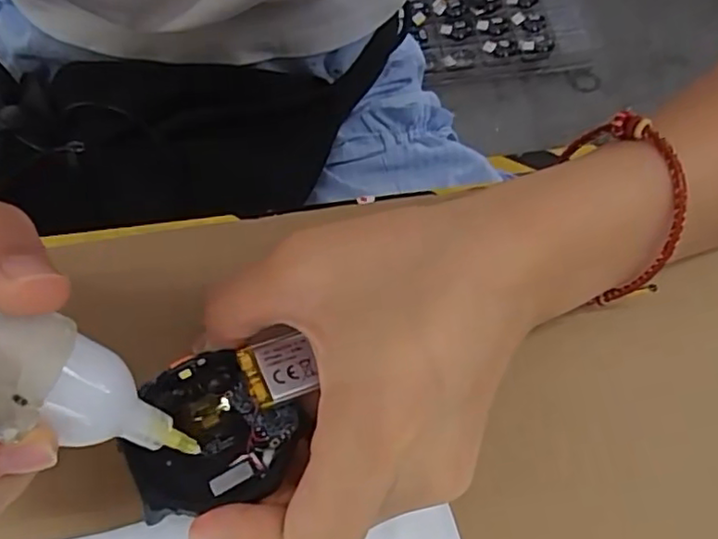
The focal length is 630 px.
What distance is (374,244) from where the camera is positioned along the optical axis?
174 millimetres

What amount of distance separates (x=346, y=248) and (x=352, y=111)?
0.294 metres

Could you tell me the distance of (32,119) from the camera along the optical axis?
37.1cm

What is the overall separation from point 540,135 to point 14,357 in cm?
108.1

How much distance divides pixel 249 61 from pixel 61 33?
123mm

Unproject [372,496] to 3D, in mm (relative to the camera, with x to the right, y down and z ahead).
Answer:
(3, 53, 146)

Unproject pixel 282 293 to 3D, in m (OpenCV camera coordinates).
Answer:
(-0.022, 0.007, 0.176)

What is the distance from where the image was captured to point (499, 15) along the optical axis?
3.814ft

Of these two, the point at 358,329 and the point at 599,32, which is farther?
the point at 599,32

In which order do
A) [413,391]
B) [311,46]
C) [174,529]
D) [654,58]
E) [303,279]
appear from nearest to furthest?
[413,391] < [303,279] < [174,529] < [311,46] < [654,58]

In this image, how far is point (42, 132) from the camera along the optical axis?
36.5 centimetres

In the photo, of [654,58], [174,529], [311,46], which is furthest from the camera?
[654,58]

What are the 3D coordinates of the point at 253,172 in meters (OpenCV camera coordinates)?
(-0.069, -0.063, 0.407)

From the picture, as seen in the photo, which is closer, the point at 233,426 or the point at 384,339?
the point at 384,339

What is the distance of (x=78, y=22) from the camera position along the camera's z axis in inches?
15.01

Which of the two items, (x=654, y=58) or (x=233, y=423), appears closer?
(x=233, y=423)

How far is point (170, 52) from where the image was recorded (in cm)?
37.4

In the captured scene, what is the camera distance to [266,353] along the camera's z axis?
7.45 inches

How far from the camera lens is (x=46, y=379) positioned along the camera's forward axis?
136mm

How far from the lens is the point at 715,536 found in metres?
0.229

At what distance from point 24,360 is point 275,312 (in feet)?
0.220

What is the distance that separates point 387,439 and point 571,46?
114.4 centimetres

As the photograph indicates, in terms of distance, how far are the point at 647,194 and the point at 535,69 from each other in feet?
3.376
